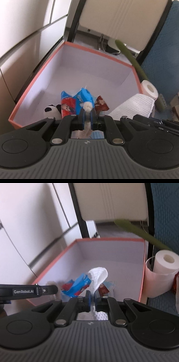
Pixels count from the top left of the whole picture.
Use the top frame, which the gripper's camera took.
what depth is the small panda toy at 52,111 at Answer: I'd say 236 millimetres.
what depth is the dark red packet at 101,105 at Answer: I'd say 305 millimetres.
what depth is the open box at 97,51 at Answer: I'd say 384 millimetres.
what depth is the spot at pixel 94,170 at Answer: I'd say 38 millimetres.
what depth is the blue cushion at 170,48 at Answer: I'd say 322 millimetres.
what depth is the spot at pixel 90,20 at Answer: I'd say 347 millimetres.
